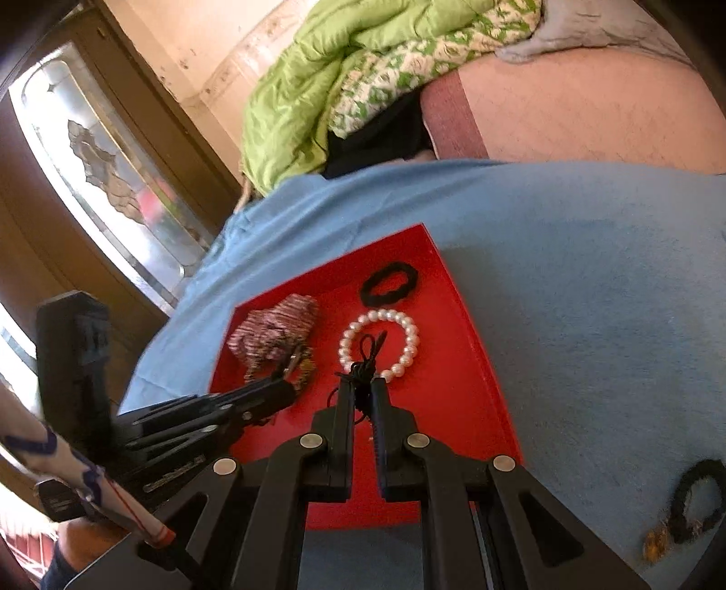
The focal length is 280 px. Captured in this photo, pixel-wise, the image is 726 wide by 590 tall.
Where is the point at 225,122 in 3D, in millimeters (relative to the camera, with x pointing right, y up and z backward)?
(-552, 792, -861)

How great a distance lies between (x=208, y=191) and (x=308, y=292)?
37.36 inches

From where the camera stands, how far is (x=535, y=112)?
27.3 cm

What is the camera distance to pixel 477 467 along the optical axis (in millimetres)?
67

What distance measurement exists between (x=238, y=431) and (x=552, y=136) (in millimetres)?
516

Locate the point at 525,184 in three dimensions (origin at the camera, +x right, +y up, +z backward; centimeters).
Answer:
(21.4, 16.4, -28.1)

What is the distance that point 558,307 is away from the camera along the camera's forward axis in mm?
167

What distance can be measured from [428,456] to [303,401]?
166 mm

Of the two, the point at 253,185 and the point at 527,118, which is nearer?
the point at 527,118

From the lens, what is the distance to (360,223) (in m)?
0.373

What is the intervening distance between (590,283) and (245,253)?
511mm

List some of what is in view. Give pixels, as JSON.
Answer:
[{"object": "black cord necklace", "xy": [365, 363]}, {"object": "black cord bracelet", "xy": [694, 499]}, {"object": "glazed door", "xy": [105, 172]}]

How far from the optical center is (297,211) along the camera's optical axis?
460 millimetres

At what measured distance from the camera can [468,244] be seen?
259 millimetres

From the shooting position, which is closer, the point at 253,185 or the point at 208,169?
the point at 253,185

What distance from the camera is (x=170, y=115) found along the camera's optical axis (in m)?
0.709

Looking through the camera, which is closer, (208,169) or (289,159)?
(289,159)

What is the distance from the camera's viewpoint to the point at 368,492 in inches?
5.84
